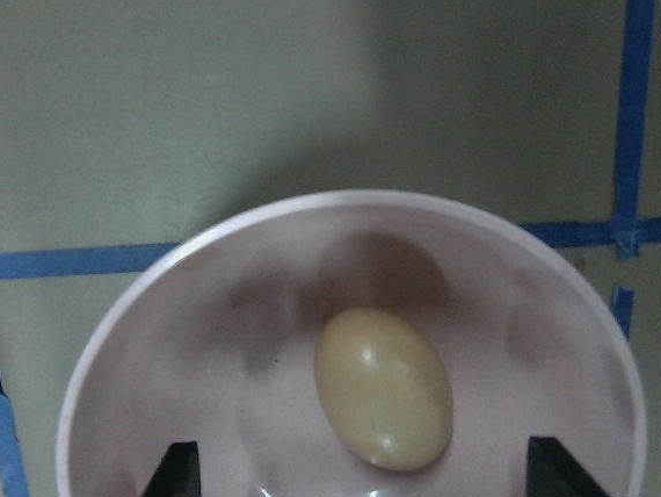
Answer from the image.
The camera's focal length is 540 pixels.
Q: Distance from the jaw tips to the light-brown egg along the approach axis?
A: 0.3 inches
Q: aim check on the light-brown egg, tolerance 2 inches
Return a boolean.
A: True
